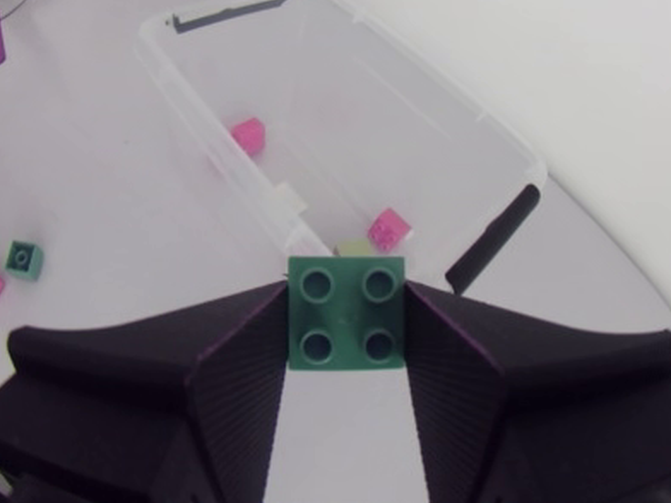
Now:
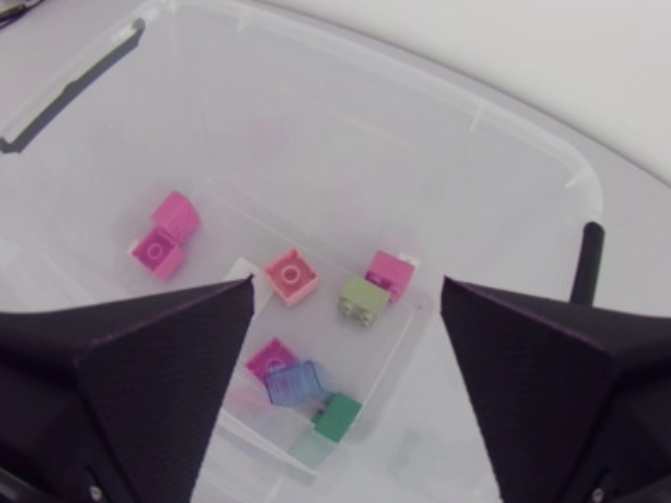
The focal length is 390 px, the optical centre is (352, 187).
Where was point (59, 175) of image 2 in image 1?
[193, 63]
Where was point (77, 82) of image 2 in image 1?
[233, 10]
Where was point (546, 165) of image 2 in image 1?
[514, 156]
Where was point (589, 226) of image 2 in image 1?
[527, 188]
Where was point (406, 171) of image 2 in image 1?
[426, 144]
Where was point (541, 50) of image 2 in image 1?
[557, 121]
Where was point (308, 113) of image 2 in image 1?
[376, 89]
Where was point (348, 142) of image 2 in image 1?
[395, 115]
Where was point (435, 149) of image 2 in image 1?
[448, 131]
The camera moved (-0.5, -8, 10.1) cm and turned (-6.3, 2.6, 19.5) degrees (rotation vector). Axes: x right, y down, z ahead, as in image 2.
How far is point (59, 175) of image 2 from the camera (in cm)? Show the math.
Same point in image 1: (193, 63)
Lens distortion: too large to triangulate
Depth by eye ≈ 19.4 cm
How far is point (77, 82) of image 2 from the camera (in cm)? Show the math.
Same point in image 1: (233, 10)
Lens distortion: too large to triangulate
Depth by eye ≈ 18.3 cm
